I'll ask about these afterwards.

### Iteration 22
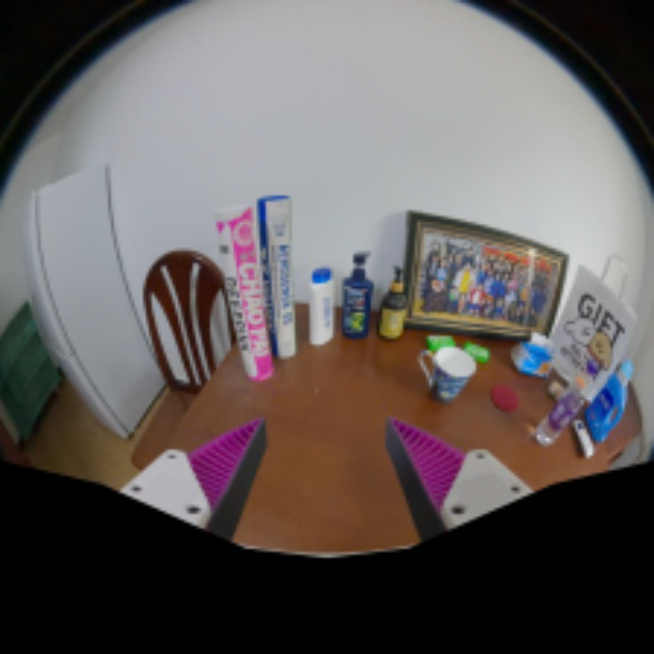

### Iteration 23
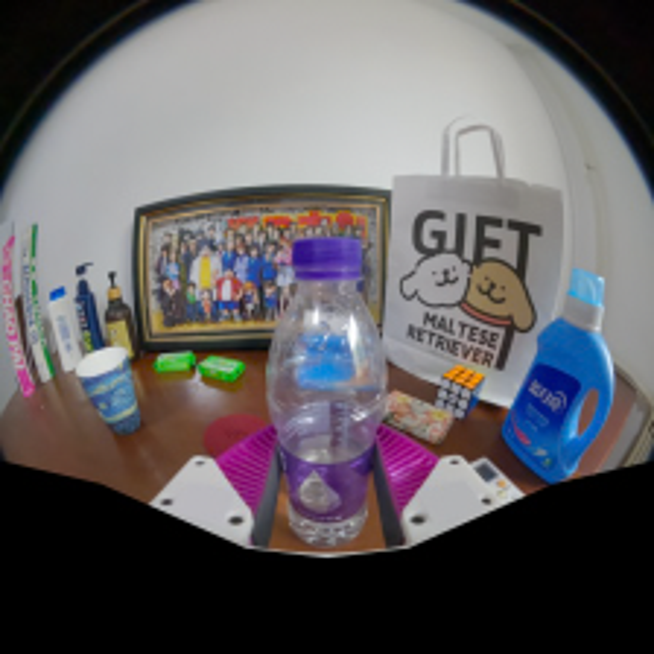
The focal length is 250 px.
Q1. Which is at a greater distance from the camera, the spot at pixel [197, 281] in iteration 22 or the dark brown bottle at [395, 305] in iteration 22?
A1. the spot at pixel [197, 281] in iteration 22


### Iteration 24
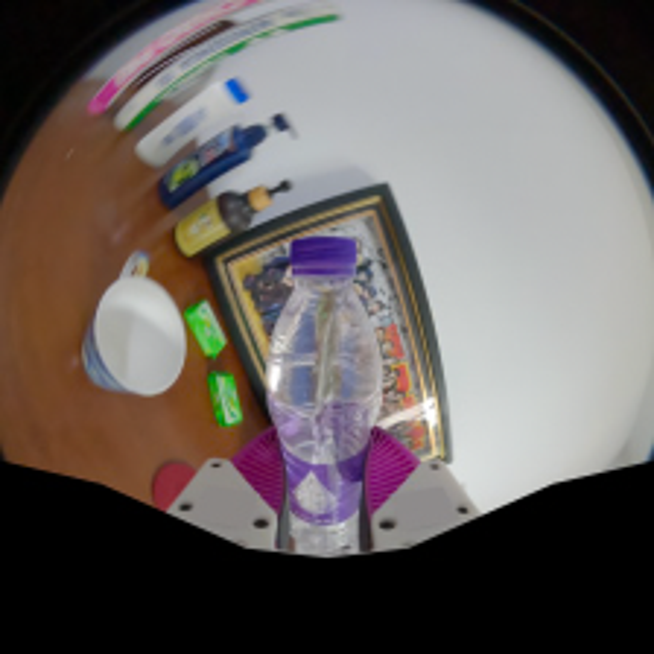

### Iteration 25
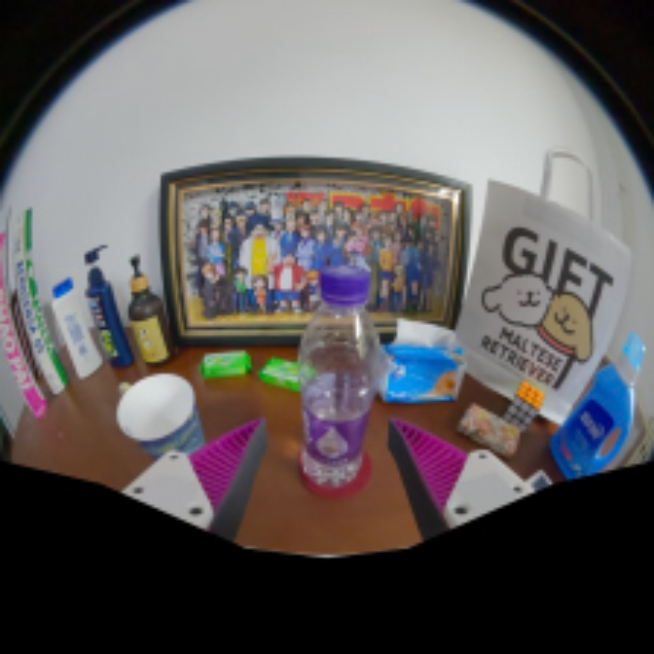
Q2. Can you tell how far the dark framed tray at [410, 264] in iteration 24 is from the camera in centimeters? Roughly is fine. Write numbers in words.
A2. thirty-nine centimetres

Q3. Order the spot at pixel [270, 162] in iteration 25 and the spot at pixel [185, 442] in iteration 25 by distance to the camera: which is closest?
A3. the spot at pixel [185, 442] in iteration 25

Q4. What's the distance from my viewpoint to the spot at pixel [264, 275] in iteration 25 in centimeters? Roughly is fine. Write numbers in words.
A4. forty-four centimetres

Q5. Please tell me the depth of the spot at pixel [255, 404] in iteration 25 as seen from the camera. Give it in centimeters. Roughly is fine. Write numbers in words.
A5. thirty-six centimetres

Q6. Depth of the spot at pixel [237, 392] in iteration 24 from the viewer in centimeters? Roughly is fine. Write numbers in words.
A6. forty-one centimetres

